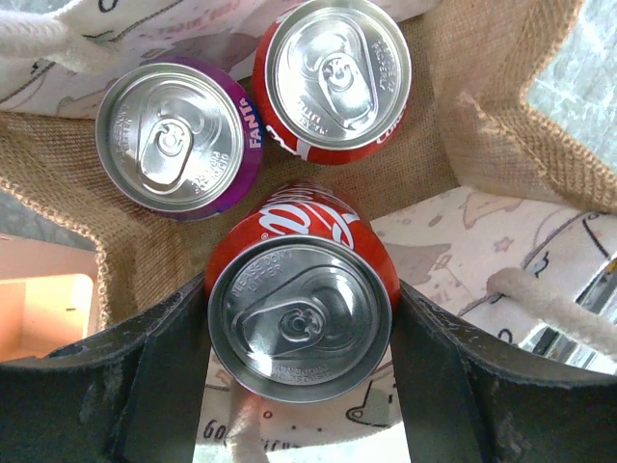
Compute the depth of the Coca-Cola can at 333,68 in camera coordinates. (in centimeters) Round it. Format: JSON

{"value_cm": 14}

the purple can at 180,134 broader than 3.7 cm
Format: JSON

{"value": true}

The Coca-Cola can at 333,68 is how far from the purple can at 180,134 in centimeters? Round it. Format: JSON

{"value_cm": 6}

